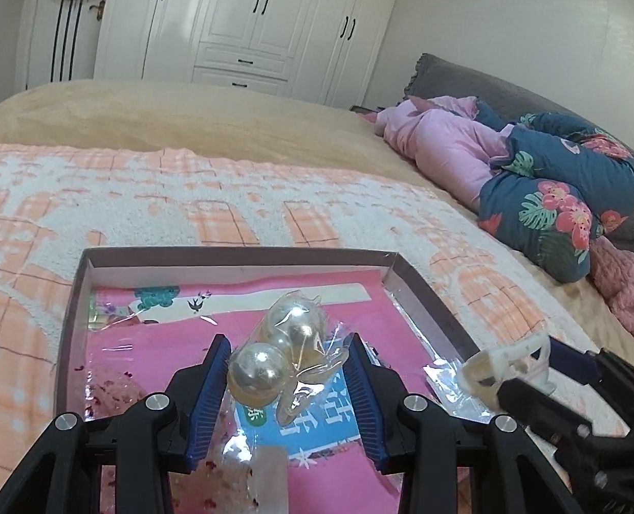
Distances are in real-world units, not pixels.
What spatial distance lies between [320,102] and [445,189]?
2117 millimetres

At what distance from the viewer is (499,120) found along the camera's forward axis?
126.9cm

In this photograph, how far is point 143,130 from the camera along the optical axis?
0.53 metres

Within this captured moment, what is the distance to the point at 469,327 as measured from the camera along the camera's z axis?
1.072 feet

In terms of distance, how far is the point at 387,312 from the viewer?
0.30 meters

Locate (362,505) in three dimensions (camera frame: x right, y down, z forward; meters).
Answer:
(0.031, 0.147, 0.144)

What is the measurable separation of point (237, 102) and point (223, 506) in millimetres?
1144

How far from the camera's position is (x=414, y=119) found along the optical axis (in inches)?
37.70

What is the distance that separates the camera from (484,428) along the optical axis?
69 millimetres

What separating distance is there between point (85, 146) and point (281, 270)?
42.2 centimetres

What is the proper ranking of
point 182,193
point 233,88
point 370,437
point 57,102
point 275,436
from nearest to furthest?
point 370,437
point 275,436
point 182,193
point 57,102
point 233,88

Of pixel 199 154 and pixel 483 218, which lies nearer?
pixel 199 154

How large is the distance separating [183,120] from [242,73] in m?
1.91

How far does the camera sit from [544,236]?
0.58 metres

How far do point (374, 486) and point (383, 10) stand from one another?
3.20 m

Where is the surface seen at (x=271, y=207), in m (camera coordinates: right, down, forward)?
(-0.057, -0.063, 0.392)

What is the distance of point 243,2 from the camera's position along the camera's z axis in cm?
178.0

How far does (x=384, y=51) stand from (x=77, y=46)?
2777 millimetres

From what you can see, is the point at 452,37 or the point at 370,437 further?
the point at 452,37

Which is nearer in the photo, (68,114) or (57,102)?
(68,114)

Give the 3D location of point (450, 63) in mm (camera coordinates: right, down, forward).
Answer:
(937, -1304, 1707)

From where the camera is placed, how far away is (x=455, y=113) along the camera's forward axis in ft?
2.99

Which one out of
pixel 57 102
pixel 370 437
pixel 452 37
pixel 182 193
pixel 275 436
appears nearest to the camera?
pixel 370 437
